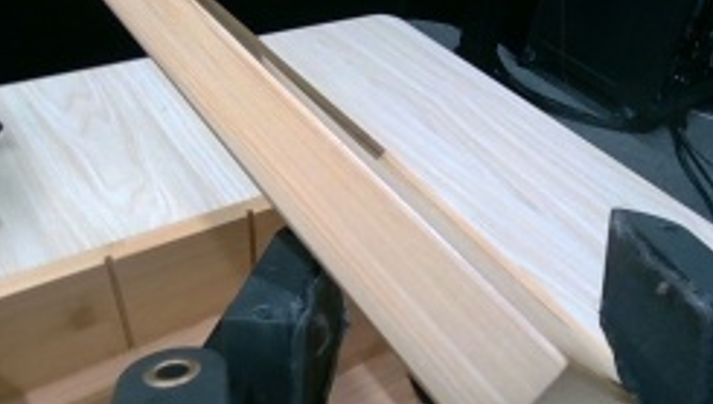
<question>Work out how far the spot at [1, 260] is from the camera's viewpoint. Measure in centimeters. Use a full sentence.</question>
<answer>Along the camera's viewing axis, the spot at [1, 260] is 40.1 cm out.</answer>
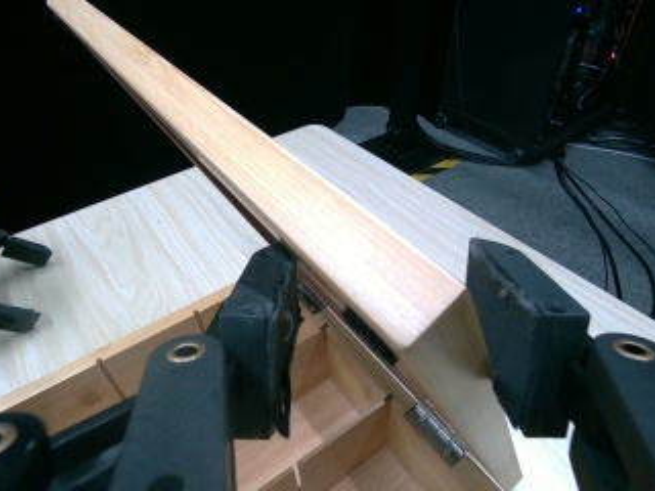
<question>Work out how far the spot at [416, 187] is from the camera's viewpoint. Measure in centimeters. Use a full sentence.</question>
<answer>Along the camera's viewing axis, the spot at [416, 187] is 57.0 cm out.</answer>
